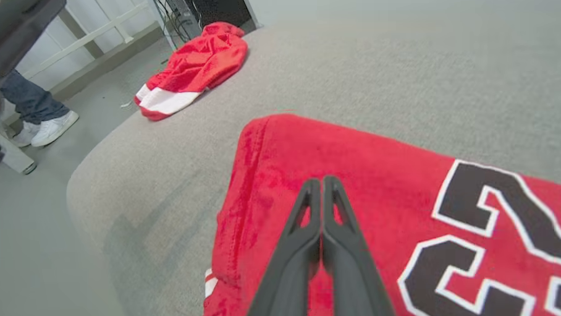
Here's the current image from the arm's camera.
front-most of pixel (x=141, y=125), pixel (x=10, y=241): Pixel (x=141, y=125)
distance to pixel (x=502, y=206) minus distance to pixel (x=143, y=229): -171 mm
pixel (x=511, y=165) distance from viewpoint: 171 mm
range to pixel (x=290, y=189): 191 mm
